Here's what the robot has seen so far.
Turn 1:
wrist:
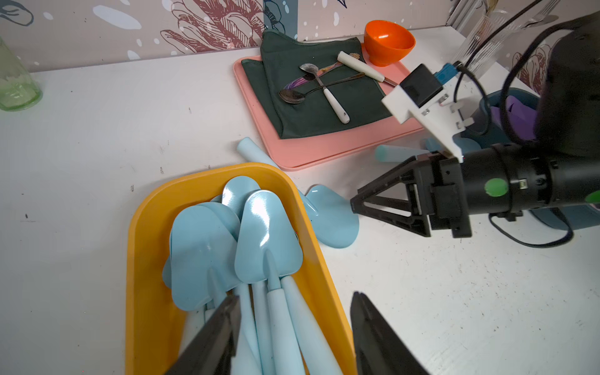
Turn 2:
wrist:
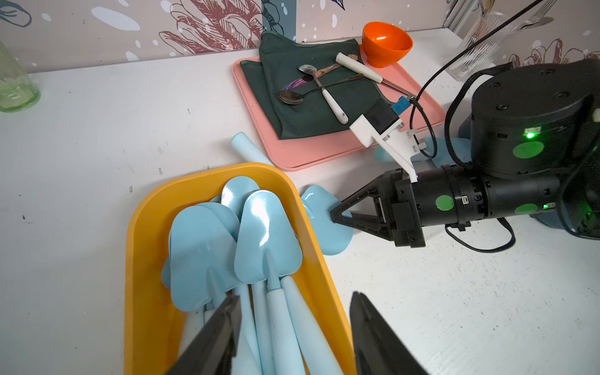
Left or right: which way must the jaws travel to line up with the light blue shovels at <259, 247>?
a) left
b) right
a
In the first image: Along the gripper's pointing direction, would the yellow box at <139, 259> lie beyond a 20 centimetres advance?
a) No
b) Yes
a
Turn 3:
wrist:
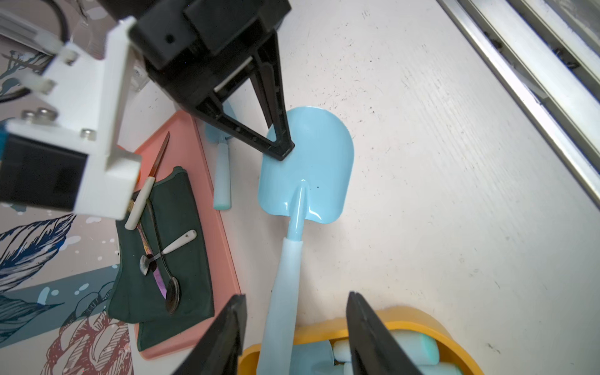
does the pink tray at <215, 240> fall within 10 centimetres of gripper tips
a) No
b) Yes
a
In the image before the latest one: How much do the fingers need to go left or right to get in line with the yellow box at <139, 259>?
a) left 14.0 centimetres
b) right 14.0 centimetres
a
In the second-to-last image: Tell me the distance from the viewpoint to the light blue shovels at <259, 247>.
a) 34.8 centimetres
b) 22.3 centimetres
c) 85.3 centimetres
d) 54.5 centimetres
b
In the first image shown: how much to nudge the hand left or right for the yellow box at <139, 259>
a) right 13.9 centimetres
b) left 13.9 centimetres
b
